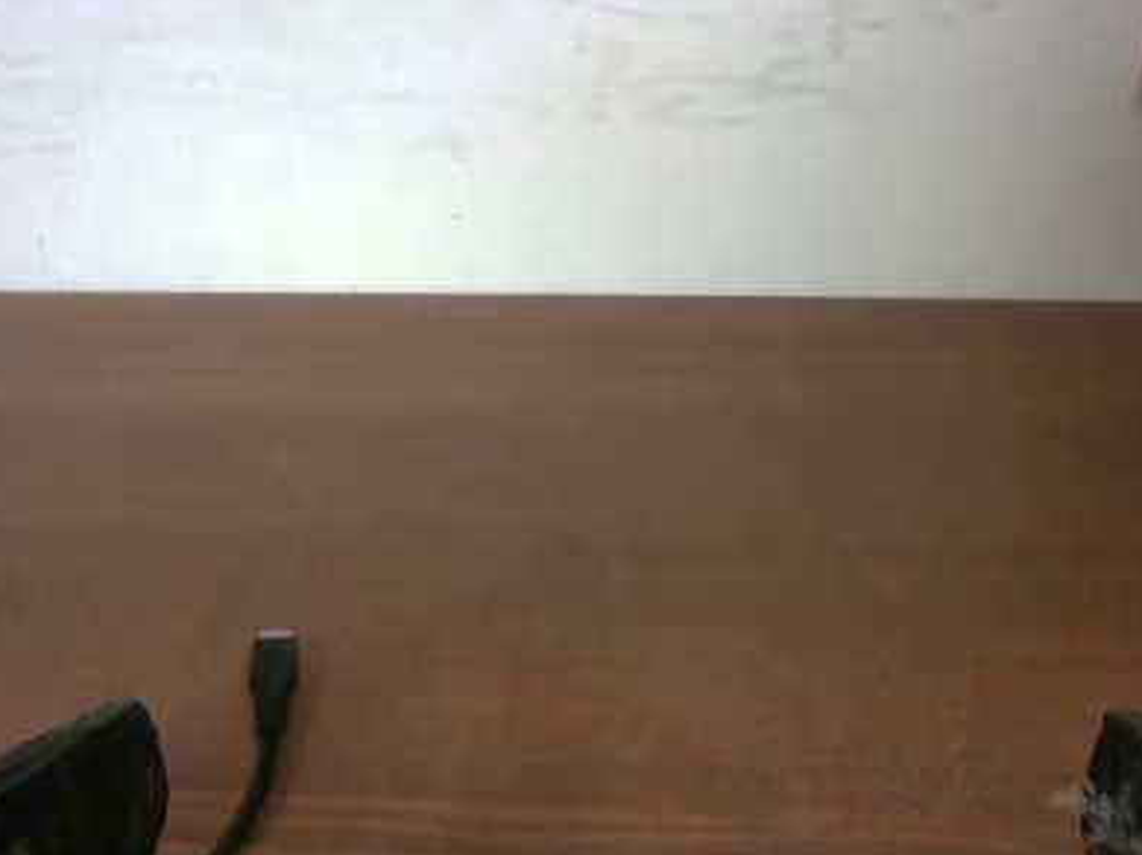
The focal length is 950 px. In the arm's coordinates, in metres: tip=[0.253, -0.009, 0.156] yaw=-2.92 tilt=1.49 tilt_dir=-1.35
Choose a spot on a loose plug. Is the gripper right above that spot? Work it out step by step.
Loose plug: pixel (273, 669)
Where the gripper would land: below the image
Error right in the image ~ -0.122 m
Error up in the image ~ 0.176 m
Image right, in the arm's axes = (cos(yaw), sin(yaw)) = (cos(-2.92), sin(-2.92)) = (-0.976, -0.220)
Image up, in the arm's axes = (-sin(yaw), cos(yaw)) = (0.220, -0.976)
Move = error right * image right + error up * image up = -0.122 * (-0.976, -0.220) + 0.176 * (0.220, -0.976) = (0.158, -0.145) m
New position = tip + move = (0.253, -0.009) + (0.158, -0.145) = (0.411, -0.154) m
Distance to move = sqrt(0.158**2 + (-0.145)**2) = 0.214 m
Lined up (within 0.02 m)? 0.214 >= 0.02, so no
